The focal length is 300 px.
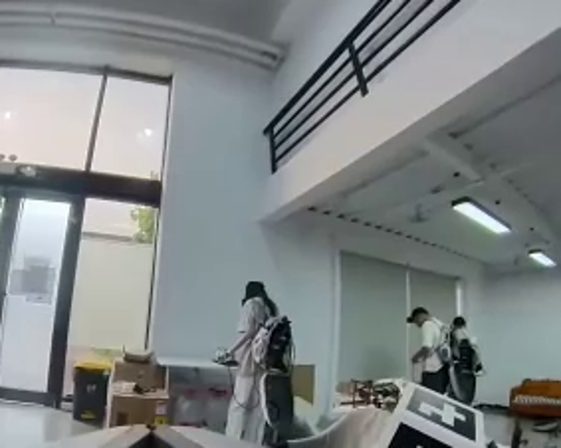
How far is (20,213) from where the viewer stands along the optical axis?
2.465 m

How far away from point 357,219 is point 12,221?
4.331 m

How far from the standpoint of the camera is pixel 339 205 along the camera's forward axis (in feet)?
12.963

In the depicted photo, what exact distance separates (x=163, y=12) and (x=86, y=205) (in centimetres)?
273.3

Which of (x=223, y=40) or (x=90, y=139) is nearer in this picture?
(x=90, y=139)

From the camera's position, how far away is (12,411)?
5.464ft

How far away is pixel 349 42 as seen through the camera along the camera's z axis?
114.12 inches

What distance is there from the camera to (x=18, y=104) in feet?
9.224

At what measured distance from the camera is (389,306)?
4.643m

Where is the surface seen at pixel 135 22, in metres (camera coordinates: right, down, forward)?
(-1.571, -2.673, 3.305)

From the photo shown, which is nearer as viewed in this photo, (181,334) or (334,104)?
(181,334)

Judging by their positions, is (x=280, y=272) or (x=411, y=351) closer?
(x=280, y=272)

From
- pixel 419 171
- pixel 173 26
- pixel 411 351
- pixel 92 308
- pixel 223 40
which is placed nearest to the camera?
pixel 92 308

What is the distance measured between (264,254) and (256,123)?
178.9cm

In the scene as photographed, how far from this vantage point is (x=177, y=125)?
358.9 cm

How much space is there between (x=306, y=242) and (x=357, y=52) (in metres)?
2.178

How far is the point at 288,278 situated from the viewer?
3.714 m

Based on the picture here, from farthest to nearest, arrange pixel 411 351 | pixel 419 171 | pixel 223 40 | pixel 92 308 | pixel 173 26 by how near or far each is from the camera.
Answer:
1. pixel 411 351
2. pixel 223 40
3. pixel 173 26
4. pixel 419 171
5. pixel 92 308

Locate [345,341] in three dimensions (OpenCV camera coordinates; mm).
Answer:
(926, 1500, 3997)

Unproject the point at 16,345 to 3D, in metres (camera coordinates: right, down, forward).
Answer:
(-2.574, 1.204, 2.048)

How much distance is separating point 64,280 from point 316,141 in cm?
292.4

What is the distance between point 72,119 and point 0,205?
1.438m

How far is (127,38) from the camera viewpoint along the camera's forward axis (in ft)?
11.423
